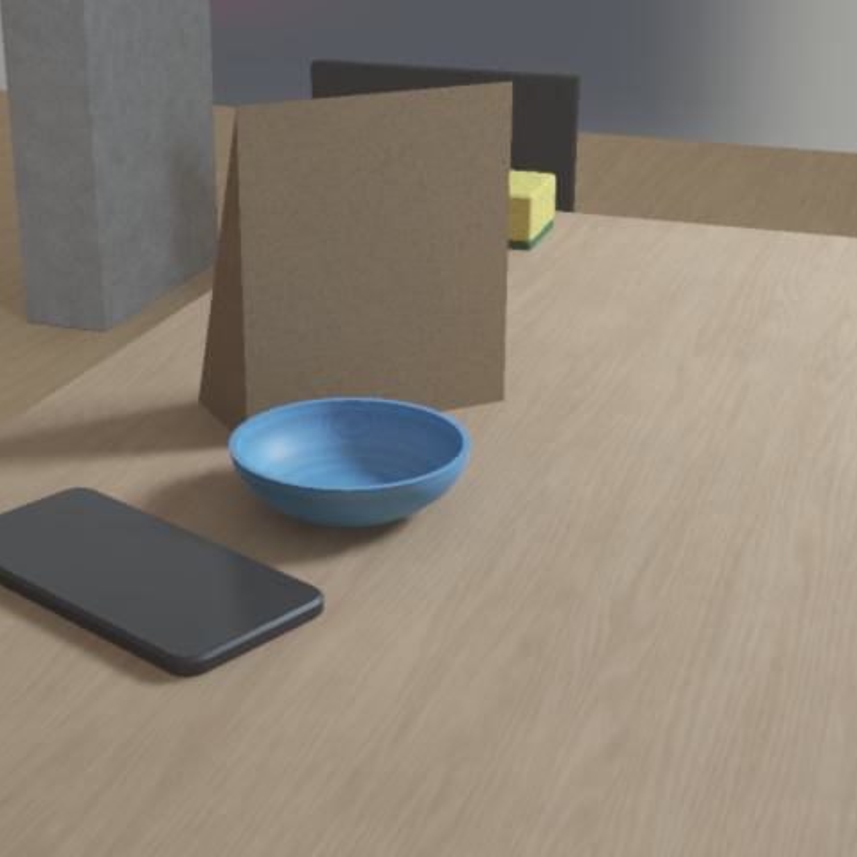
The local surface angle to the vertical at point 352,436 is 40°.
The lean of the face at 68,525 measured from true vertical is 90°.
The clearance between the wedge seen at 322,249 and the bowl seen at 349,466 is 28 millimeters.
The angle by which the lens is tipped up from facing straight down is 68°.
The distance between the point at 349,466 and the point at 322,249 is 104 millimeters.
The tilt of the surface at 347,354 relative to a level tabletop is 90°.
